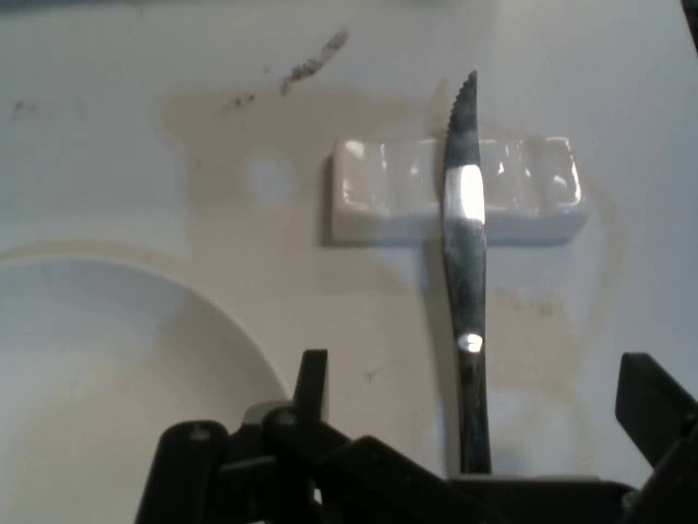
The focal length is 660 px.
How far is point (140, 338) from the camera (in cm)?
24.3
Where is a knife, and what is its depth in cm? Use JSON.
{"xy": [464, 193], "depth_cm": 26.4}
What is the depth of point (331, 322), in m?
0.263
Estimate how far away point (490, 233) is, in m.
0.272
